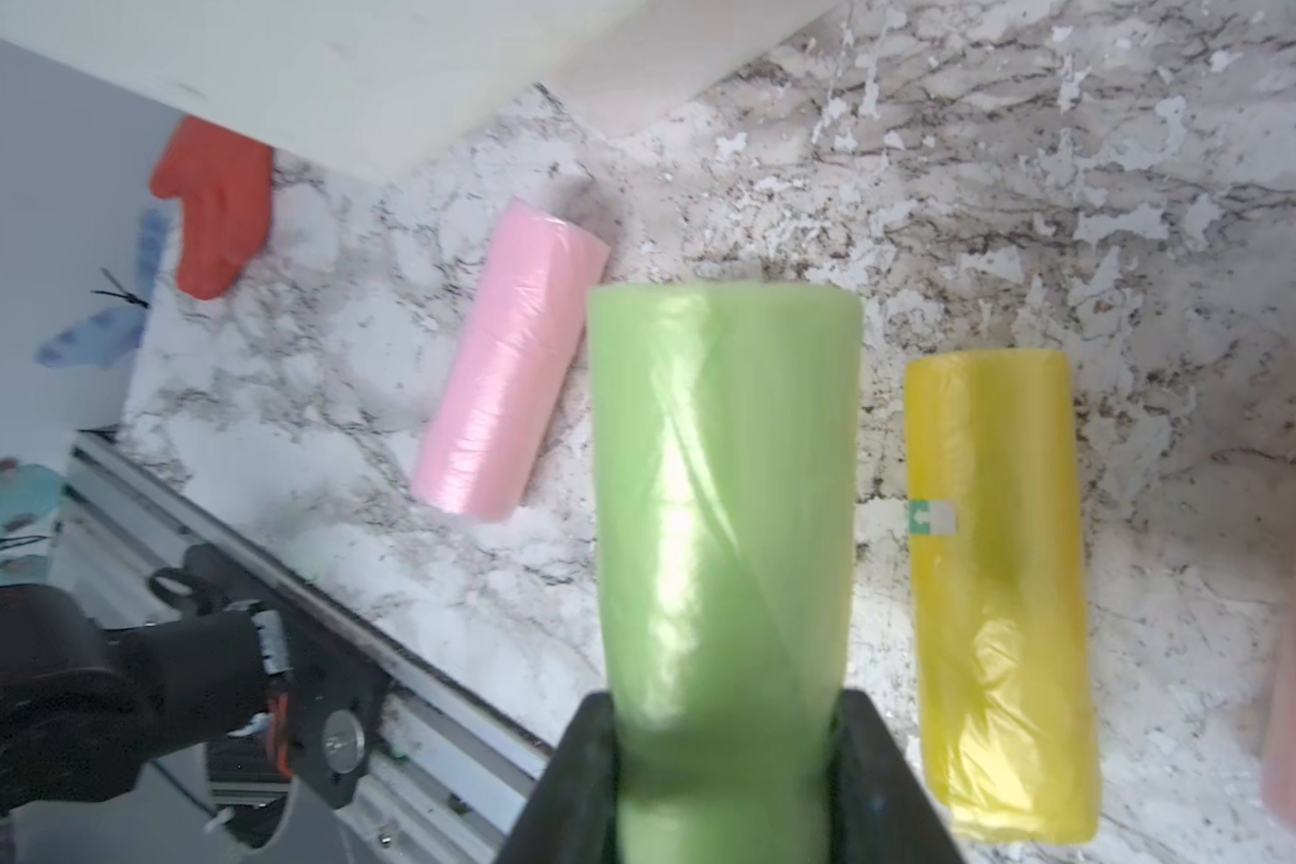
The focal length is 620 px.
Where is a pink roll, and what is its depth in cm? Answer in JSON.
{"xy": [542, 261], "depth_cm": 26.4}
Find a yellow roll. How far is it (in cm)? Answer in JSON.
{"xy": [1006, 710], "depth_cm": 17.4}
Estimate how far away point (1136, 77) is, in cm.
21.4
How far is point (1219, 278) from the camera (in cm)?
19.8
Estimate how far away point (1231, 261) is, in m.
0.197
